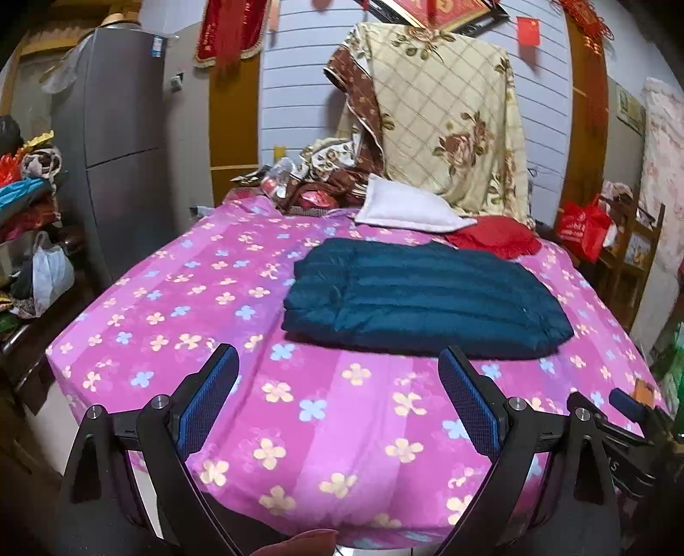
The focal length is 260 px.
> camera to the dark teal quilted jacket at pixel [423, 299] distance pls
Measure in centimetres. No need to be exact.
41 centimetres
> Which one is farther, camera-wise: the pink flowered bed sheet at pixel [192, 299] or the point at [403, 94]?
the point at [403, 94]
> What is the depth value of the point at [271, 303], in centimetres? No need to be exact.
50 centimetres
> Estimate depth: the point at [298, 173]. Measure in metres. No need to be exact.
1.07 metres
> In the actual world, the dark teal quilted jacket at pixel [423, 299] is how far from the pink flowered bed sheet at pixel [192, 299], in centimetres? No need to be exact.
45 centimetres
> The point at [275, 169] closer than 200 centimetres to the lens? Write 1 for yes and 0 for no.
1
